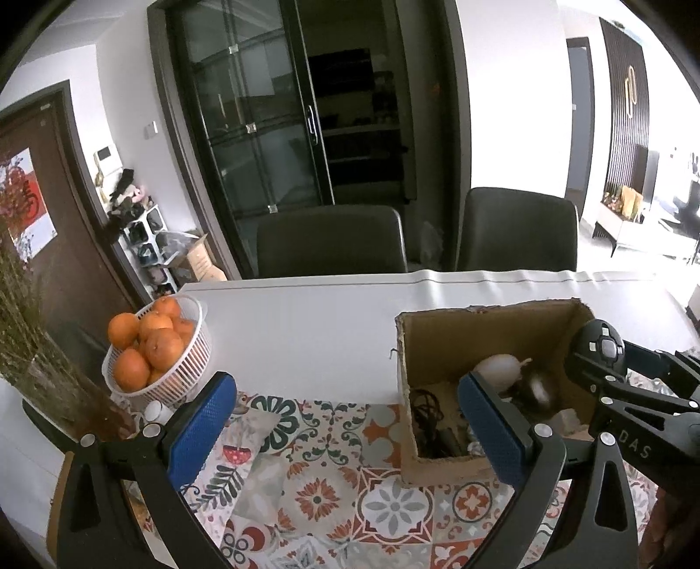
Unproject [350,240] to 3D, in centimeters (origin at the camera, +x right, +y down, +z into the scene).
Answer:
(0.8, -12.6, 59.0)

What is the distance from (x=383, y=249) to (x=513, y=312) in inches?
14.53

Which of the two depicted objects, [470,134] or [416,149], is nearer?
[470,134]

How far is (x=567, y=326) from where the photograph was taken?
251 mm

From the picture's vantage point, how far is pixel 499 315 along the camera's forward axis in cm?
24.9

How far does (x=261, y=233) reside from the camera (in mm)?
638

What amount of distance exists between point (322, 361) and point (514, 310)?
0.954ft

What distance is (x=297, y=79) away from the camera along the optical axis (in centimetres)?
96.5

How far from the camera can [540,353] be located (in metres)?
0.288

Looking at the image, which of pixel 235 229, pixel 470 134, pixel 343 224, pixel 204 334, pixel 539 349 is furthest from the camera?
pixel 235 229

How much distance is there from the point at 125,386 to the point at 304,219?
1.667ft

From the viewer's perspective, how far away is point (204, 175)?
1343 mm

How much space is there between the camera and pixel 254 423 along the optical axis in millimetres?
301

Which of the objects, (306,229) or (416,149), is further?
(416,149)

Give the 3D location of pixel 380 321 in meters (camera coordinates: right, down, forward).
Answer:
(0.058, 0.041, 0.465)

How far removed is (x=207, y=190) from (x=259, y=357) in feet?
4.669

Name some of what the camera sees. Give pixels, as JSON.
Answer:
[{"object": "black cable", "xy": [427, 412]}]

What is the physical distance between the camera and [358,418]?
0.335 m
